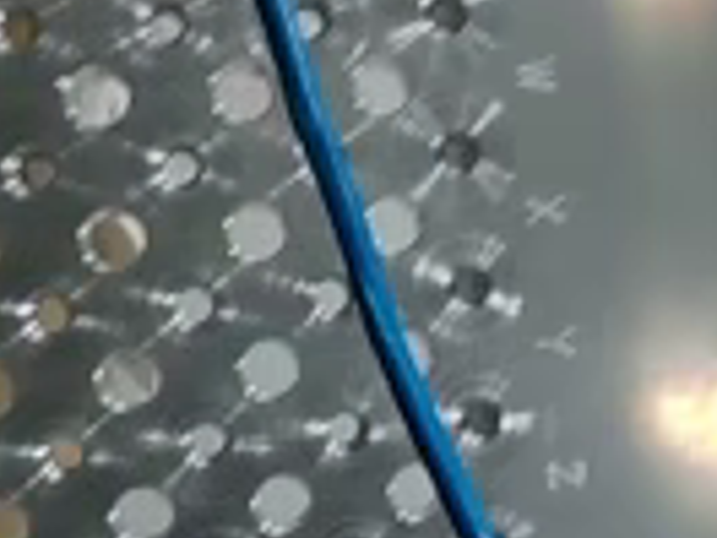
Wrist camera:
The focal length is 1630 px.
Input: What is the depth value of point (334,285)? (in centimeters)
Output: 24.1cm
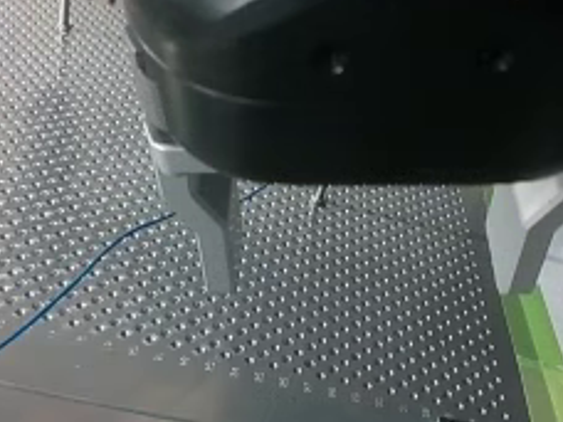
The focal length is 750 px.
Input: What is the depth value of point (20,38)? (in centimeters)
Output: 92.2cm
